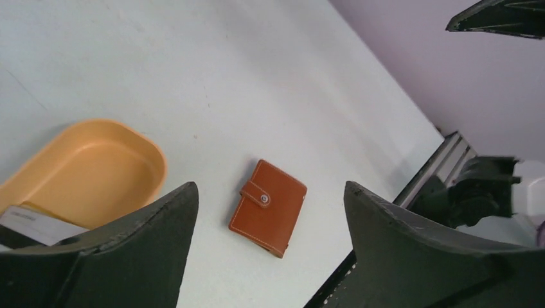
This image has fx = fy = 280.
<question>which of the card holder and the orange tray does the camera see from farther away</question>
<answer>The card holder sits farther back.</answer>
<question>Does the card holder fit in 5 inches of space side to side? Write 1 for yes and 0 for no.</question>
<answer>1</answer>
